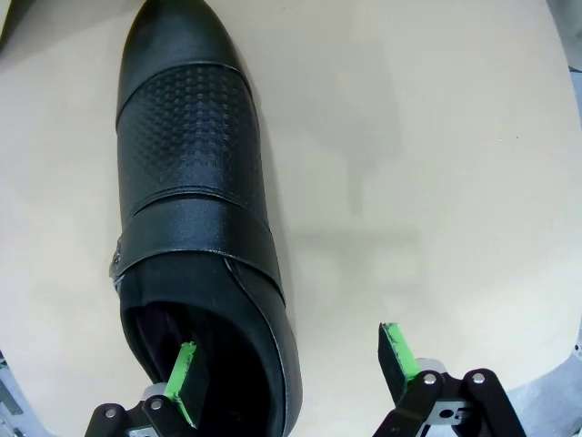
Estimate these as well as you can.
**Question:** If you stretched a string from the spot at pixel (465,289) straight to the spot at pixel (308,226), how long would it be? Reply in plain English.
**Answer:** They're about 0.111 meters apart.

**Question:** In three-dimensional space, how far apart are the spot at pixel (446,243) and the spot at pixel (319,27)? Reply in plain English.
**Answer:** 0.153 meters or so.

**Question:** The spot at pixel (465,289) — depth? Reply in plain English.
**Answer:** Around 0.192 meters.

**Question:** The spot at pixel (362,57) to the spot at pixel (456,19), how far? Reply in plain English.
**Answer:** Approximately 0.067 meters.

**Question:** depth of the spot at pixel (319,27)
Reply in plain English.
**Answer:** About 0.176 meters from the camera.

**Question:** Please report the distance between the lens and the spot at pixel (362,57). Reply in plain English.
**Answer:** It's about 0.175 meters away.

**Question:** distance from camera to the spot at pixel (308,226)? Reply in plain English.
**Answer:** Around 0.207 meters.

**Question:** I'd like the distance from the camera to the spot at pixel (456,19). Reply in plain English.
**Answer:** The spot at pixel (456,19) sits about 0.154 meters away.

